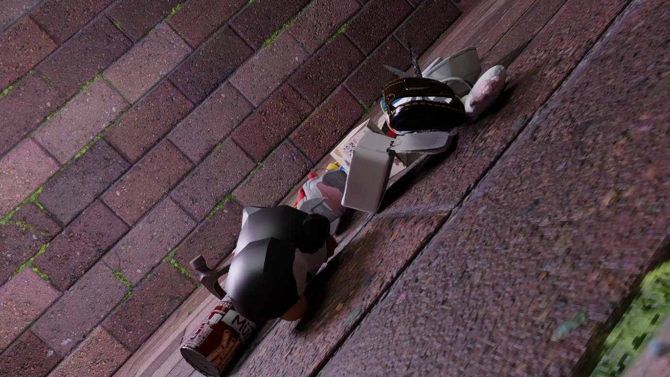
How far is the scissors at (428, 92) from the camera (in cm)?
81.1
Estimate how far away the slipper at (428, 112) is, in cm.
69.1
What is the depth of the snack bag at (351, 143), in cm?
87.7
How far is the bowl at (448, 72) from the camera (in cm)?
84.4
